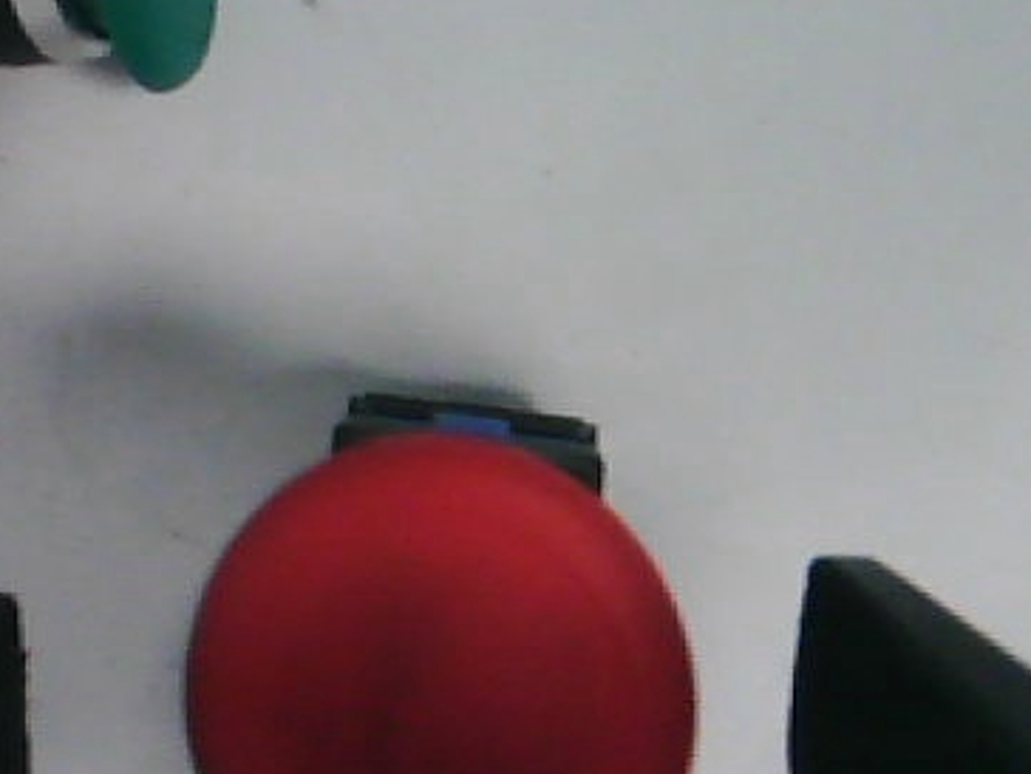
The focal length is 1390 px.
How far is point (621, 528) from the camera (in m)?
0.115
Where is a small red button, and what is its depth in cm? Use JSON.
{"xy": [443, 713], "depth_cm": 10.8}
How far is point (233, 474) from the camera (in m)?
0.186
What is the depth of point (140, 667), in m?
0.186
